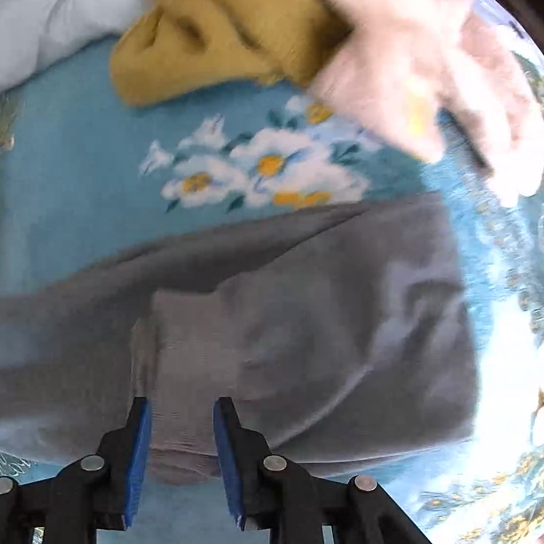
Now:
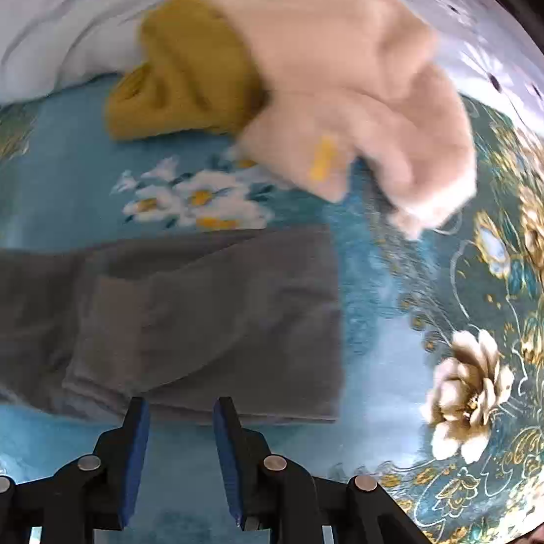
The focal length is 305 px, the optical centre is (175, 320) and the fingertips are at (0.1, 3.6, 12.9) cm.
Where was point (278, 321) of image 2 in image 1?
[413, 328]
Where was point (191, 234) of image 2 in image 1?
[269, 217]
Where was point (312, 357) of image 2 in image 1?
[454, 368]
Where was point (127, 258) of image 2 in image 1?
[186, 259]
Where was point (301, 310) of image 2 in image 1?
[435, 309]
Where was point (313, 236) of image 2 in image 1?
[432, 209]
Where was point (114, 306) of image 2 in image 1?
[194, 333]
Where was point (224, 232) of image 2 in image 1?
[313, 210]
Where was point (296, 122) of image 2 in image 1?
[390, 59]
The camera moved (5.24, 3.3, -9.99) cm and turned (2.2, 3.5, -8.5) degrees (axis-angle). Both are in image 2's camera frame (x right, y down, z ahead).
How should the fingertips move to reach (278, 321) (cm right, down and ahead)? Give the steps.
In image 1: (413, 328)
Lens distortion: too large to triangulate
Depth ≈ 26.9 cm
Right of the camera ≈ 9.5 cm
Down from the camera ≈ 0.1 cm
Offset = (right, down, depth) − fingertips = (9.5, 0.1, 26.9) − (0.1, 3.6, 12.9) = (9.4, -3.5, 14.0) cm
Between the fingers? no
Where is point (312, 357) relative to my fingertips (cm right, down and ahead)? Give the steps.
In image 1: (454, 368)
Lens distortion: too large to triangulate
Depth ≈ 25.6 cm
Right of the camera ≈ 12.4 cm
Down from the camera ≈ 3.3 cm
Offset = (right, down, depth) − fingertips = (12.4, 3.3, 25.6) − (0.1, 3.6, 12.9) = (12.3, -0.3, 12.7) cm
Between the fingers? no
